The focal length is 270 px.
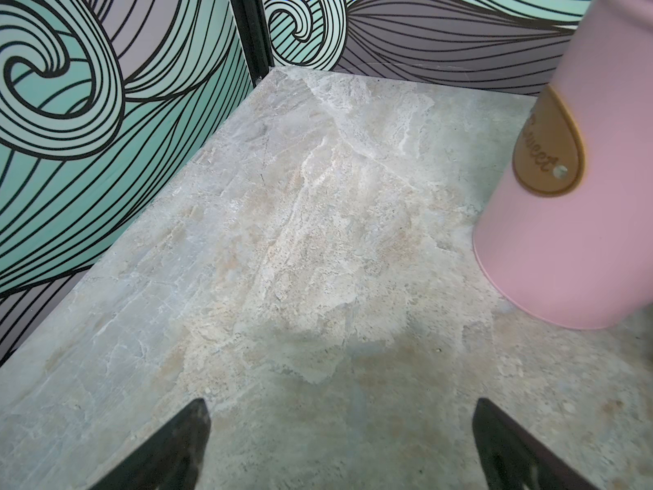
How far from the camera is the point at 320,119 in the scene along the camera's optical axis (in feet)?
1.027

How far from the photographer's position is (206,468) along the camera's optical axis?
5.53 inches

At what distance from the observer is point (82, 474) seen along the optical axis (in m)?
0.145

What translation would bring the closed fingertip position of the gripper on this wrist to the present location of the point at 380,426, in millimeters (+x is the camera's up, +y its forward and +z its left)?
(-38, 49, -23)

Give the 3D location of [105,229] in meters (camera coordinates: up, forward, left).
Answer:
(0.014, 0.272, 0.207)

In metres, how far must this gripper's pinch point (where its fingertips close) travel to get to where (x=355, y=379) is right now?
0.068

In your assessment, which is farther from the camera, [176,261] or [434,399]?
[176,261]

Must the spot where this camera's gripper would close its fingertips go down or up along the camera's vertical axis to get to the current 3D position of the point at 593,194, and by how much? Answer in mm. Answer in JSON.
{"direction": "up", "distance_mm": 72}

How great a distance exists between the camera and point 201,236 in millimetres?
230

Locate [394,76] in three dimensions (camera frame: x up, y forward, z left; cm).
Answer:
(22.2, 38.6, -9.6)

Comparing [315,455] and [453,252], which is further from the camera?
[453,252]

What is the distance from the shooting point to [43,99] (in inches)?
8.45

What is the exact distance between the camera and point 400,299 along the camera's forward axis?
182 millimetres

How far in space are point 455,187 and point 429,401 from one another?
0.166 metres

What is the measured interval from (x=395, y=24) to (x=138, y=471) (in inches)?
17.15

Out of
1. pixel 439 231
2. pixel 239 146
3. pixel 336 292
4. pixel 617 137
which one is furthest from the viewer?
pixel 239 146

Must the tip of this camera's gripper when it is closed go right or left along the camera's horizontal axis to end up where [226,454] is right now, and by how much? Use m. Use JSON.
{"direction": "left", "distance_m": 0.057}

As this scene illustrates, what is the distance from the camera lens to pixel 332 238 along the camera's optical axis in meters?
0.217

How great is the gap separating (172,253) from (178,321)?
0.055 meters

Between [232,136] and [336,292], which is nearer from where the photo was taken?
[336,292]

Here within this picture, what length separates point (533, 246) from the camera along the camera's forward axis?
14.3 centimetres

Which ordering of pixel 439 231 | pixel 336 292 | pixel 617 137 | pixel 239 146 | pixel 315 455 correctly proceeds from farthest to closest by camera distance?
1. pixel 239 146
2. pixel 439 231
3. pixel 336 292
4. pixel 315 455
5. pixel 617 137

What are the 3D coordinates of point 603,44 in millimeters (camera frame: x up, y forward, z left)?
(68, 95, -101)

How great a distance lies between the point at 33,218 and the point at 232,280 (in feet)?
0.531

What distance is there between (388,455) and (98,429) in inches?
6.25

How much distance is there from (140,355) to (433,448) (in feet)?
0.589

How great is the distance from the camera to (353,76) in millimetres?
364
